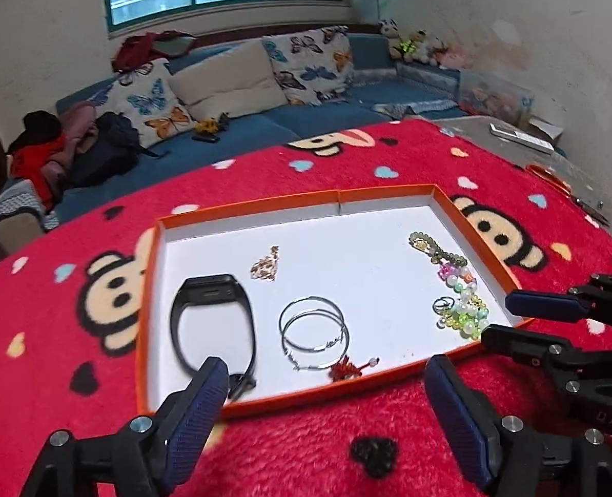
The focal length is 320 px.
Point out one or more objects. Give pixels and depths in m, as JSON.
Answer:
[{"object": "red knot charm", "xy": [345, 369], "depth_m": 0.205}, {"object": "orange-rimmed tray", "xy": [242, 210], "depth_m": 0.303}]

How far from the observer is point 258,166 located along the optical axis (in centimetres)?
41.5

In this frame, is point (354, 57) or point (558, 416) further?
point (354, 57)

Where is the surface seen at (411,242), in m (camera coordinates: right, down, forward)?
(0.105, -0.007, 0.301)

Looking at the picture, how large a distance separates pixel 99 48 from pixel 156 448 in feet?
6.64

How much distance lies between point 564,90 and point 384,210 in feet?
6.21

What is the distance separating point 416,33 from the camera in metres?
1.83

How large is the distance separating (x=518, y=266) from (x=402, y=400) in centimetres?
20.3

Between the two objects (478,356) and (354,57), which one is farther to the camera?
(354,57)

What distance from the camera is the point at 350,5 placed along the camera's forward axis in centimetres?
228.2

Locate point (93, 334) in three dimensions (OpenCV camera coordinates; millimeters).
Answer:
(-191, 71, 226)

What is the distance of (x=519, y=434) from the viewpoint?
59 mm

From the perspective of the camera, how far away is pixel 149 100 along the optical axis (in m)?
1.33

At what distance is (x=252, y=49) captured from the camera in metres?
1.50

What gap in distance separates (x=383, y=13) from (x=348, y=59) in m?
0.86

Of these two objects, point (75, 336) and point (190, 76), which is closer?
point (75, 336)

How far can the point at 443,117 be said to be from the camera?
4.840ft

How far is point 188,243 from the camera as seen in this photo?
29.8 centimetres
